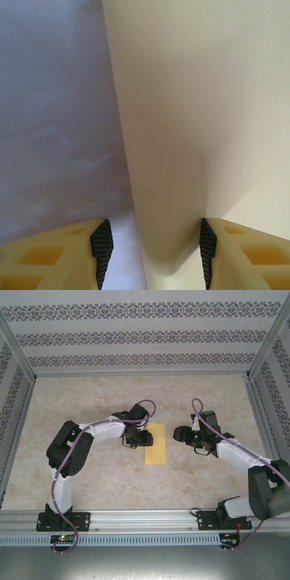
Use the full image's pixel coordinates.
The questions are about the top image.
If we only count the gripper's forward direction, how far is the yellow paper located at (215,107) from the fingertips?
2cm.
Tell me which way, left or right, the TCP should go for the yellow paper located at (215,107).
A) right
B) left
A
In the hand cam, gripper up or down to aim squarely at the yellow paper located at (215,107)?
A) down
B) up
B
